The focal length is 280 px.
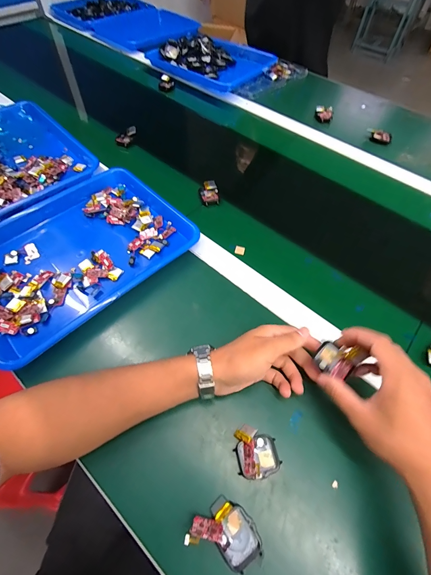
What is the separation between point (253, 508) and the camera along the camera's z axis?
292 millimetres

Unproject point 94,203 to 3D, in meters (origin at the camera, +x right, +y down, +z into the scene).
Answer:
(-0.215, -0.150, 0.493)

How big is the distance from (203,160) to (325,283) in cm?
116.3

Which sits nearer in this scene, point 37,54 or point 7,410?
point 7,410

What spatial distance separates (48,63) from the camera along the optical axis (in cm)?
109.6

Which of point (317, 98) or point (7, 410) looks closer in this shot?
point (7, 410)

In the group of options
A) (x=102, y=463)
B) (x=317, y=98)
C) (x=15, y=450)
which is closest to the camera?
(x=15, y=450)

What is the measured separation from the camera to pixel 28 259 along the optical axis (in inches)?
17.44

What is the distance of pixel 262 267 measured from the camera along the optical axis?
0.500 meters

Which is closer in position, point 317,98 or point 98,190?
point 98,190

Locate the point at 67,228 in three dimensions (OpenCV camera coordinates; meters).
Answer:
(-0.256, -0.103, 0.480)

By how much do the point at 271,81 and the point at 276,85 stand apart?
0.88 inches

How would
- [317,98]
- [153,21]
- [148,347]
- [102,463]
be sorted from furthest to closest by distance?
[153,21], [317,98], [148,347], [102,463]

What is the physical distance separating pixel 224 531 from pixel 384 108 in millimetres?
983

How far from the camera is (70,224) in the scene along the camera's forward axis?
48.2cm

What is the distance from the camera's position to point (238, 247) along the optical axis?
1.555 ft

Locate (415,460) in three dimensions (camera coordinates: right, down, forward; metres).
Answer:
(0.166, 0.143, 0.233)

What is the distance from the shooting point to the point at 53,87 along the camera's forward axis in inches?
45.89

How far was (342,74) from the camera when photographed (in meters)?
2.223

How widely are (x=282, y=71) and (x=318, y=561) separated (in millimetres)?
1038

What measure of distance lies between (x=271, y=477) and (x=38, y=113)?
814mm

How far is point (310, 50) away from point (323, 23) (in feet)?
0.209

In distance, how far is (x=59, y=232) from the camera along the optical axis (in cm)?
47.8
